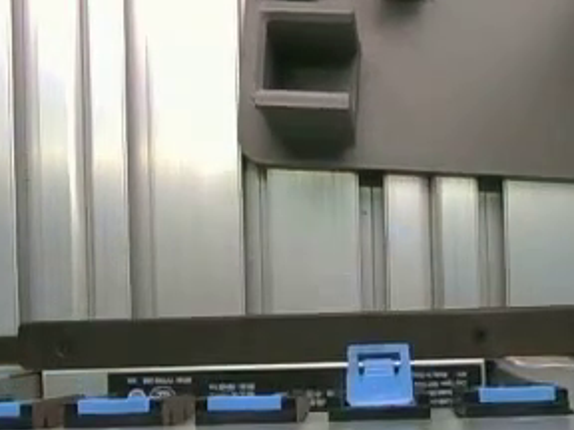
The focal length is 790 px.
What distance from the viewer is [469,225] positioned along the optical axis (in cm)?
25.8

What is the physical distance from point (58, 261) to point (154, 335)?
45 millimetres

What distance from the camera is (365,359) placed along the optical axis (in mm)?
134

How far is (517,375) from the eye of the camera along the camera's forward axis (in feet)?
0.636

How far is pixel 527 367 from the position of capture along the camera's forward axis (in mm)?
207

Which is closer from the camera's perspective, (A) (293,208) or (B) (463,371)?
(B) (463,371)

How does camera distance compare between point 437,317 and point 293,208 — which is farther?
point 293,208

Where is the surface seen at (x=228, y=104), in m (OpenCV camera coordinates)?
(-0.019, -0.036, 0.272)

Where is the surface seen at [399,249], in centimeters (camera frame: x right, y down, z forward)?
(3.8, 1.2, 25.9)

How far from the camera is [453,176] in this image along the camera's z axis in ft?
0.850

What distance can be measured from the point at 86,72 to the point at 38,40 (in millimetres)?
20

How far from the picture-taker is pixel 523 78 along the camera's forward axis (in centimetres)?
25.8

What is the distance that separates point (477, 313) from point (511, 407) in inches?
5.25

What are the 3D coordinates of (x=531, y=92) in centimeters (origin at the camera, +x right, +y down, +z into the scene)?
(8.0, -4.0, 25.7)

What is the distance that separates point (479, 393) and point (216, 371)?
0.146 m

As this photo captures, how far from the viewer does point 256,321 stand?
0.820 ft

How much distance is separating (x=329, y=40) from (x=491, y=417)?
15.7 centimetres

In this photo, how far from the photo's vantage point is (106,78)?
0.911 feet

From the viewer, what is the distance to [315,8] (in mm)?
229

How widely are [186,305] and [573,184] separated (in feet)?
0.441
